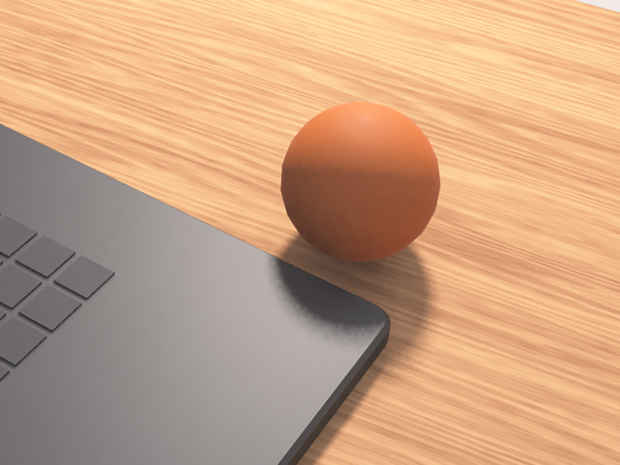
How broad is the ball, in m? Digits only. Answer: 0.060
What's the distance from my viewpoint to the ball, in m? Digits only. Answer: 0.398
